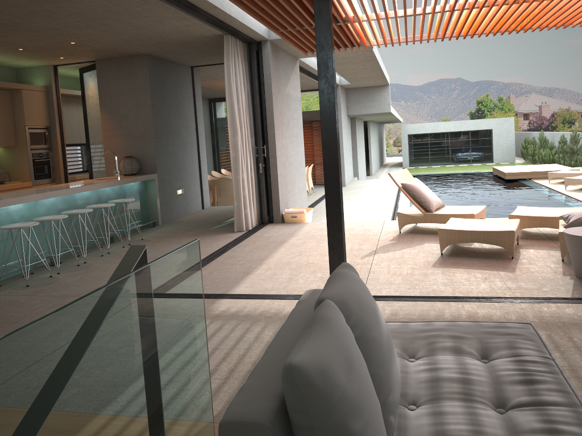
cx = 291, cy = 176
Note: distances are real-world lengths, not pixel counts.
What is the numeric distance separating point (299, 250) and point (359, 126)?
52.0ft

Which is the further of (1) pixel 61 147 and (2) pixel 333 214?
(1) pixel 61 147

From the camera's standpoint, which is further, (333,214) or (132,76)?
(132,76)

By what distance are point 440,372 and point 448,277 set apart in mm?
2815

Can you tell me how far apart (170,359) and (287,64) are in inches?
313

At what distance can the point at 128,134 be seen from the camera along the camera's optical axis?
875 cm

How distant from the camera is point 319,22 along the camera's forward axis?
384cm

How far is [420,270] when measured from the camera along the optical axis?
494 cm

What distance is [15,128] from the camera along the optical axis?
28.1 feet

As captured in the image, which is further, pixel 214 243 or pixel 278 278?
pixel 214 243

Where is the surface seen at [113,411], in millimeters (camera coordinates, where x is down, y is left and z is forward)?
(666, 500, 1420)

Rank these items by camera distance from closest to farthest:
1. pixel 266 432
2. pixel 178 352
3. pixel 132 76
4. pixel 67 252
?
pixel 266 432 < pixel 178 352 < pixel 67 252 < pixel 132 76

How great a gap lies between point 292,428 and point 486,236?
456 cm

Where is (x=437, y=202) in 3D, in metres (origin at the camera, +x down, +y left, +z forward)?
(0.36, -1.99, 6.82)

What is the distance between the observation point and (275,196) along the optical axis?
27.0ft

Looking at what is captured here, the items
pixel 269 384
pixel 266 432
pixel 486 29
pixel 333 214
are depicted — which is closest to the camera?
pixel 266 432

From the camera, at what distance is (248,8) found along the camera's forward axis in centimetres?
549

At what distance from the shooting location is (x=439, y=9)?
6.19m

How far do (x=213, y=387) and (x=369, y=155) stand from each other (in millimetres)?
27557

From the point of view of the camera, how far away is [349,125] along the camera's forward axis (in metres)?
18.1

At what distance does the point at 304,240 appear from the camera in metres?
6.75

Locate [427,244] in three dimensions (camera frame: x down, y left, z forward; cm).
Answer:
(83, -164, 602)

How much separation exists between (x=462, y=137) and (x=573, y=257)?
28.8 metres
